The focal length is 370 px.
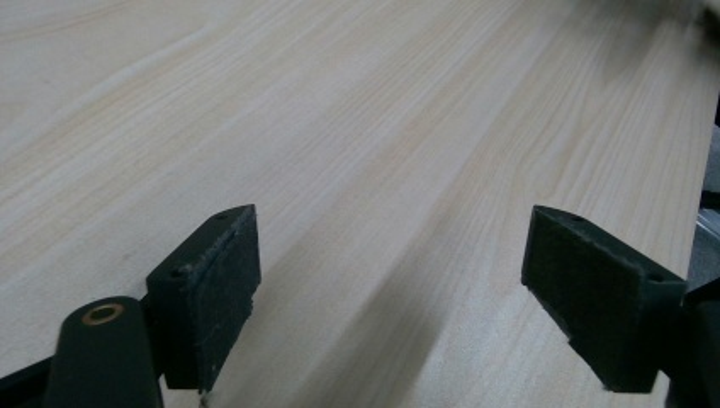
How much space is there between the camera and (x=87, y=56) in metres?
0.139

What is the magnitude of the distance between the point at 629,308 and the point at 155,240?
0.403 ft

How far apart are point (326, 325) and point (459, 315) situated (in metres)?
0.046

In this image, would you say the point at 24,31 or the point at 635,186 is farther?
the point at 635,186

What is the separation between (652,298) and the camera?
6.3cm

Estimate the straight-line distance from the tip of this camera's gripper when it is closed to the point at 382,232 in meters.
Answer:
0.022

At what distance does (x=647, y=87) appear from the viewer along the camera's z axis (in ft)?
0.734

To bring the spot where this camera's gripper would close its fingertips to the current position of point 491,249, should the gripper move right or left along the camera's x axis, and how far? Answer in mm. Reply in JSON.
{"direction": "right", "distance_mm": 42}

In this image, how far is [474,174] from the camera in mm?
159

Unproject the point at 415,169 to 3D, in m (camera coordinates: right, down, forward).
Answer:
(0.023, -0.014, 0.152)

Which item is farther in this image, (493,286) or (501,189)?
(501,189)

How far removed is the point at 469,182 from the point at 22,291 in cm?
15.3

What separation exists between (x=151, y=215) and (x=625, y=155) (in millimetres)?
218

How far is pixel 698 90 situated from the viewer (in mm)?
236

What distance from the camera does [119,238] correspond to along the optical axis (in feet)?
0.369

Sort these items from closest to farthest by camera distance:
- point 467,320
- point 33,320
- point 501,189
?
1. point 33,320
2. point 467,320
3. point 501,189

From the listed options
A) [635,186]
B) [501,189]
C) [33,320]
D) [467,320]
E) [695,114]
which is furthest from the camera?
[695,114]

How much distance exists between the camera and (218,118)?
14.0cm

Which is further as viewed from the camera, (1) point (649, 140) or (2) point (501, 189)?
(1) point (649, 140)

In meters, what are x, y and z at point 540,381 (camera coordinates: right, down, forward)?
(0.061, 0.060, 0.124)

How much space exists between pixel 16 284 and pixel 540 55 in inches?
9.96

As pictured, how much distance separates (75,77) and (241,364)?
120 millimetres

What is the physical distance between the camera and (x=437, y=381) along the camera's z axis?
116 millimetres

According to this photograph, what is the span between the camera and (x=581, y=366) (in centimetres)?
13.0

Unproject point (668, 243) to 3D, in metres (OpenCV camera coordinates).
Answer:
(0.141, 0.018, 0.168)

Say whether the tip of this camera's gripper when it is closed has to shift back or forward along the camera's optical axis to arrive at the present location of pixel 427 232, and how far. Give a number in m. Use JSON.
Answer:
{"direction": "forward", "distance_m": 0.026}

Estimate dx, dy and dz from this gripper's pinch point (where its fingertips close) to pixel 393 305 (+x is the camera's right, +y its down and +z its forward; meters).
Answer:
(0.001, 0.026, 0.010)
